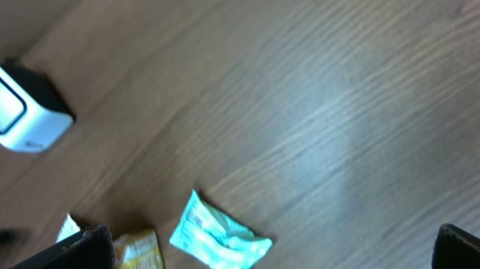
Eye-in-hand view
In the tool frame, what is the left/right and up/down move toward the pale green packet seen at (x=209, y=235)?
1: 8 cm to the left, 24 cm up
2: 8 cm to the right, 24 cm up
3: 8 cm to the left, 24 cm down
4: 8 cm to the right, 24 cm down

3

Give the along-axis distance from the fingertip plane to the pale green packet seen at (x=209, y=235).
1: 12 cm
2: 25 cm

2

